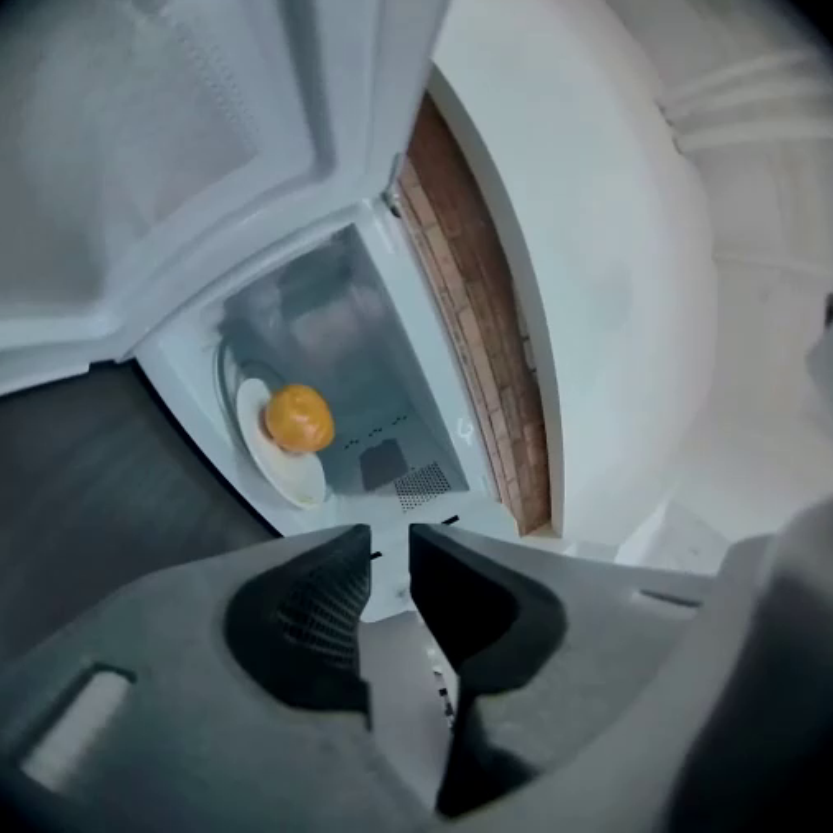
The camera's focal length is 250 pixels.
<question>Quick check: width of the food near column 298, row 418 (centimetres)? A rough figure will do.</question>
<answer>7 cm.</answer>
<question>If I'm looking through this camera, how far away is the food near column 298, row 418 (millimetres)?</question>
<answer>225 mm.</answer>
